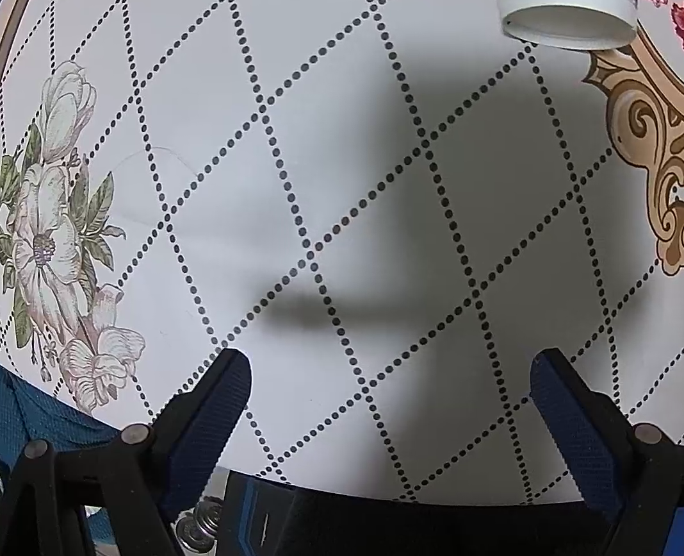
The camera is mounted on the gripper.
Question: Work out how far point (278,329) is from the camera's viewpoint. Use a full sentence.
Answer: Along the camera's viewing axis, point (278,329) is 0.198 m out.

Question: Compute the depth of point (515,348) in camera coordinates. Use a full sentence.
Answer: The picture puts point (515,348) at a depth of 0.189 m.

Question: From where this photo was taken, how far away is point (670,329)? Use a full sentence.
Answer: Measured from the camera, point (670,329) is 0.178 m away.

